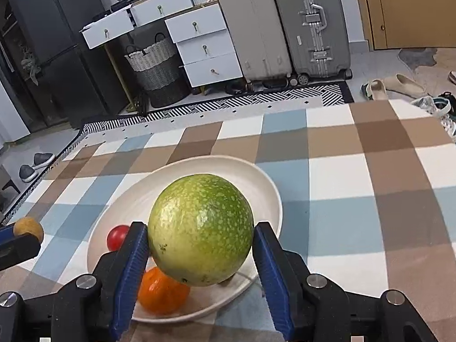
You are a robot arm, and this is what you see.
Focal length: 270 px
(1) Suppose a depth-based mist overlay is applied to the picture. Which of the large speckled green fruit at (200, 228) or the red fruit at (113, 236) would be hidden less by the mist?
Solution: the large speckled green fruit
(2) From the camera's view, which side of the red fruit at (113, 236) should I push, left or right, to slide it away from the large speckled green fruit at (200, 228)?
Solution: right
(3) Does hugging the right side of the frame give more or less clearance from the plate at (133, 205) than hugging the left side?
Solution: more
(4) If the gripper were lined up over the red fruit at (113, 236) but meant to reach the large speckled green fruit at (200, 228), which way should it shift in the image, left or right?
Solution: right
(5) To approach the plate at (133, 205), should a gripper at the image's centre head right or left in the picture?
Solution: left
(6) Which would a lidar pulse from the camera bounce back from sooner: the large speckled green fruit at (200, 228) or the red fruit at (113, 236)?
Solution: the large speckled green fruit
